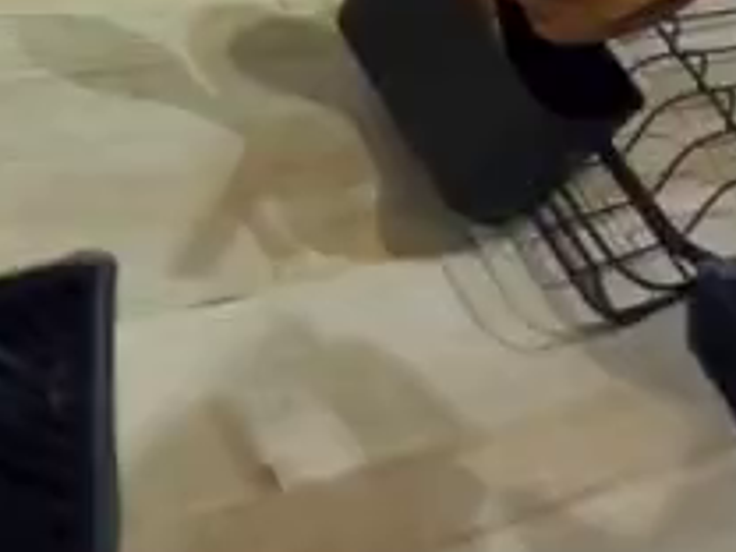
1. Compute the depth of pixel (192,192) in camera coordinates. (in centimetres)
62.0 cm
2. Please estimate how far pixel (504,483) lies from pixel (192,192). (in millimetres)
195 mm
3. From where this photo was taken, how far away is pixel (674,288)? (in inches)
28.6 in
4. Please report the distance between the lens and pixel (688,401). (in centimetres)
69.2 cm
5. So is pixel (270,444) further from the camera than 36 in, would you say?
nope
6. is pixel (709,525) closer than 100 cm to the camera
yep
